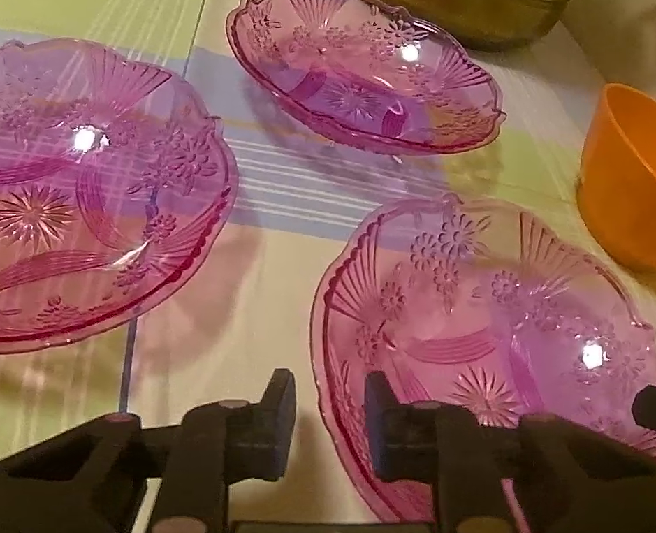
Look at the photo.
Q: what depth is point (x=599, y=149) at
A) 257.3 cm
B) 61.2 cm
C) 125.5 cm
D) 29.9 cm
A: D
Q: What's the camera's distance to point (x=38, y=314)?
A) 27.9 cm
B) 18.4 cm
C) 42.2 cm
D) 12.2 cm
A: B
Q: distance from camera to point (x=194, y=128)?
A) 40.1 cm
B) 23.5 cm
C) 68.5 cm
D) 117.1 cm
A: B
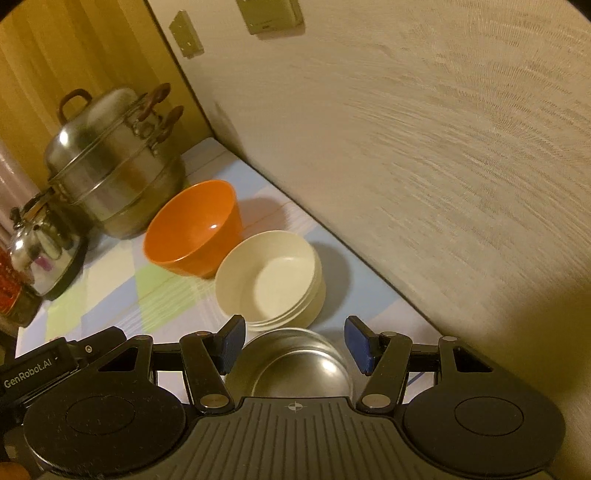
Q: what depth is point (x=432, y=127) at
A) 5.8 cm
B) 12.1 cm
A: B
Q: What's the camera's distance to point (x=84, y=178)?
A) 17.9 cm
B) 38.9 cm
A: B
Q: distance from camera to point (x=245, y=209)?
A) 70.0 cm
B) 28.3 cm
C) 44.5 cm
D) 110.1 cm
A: C
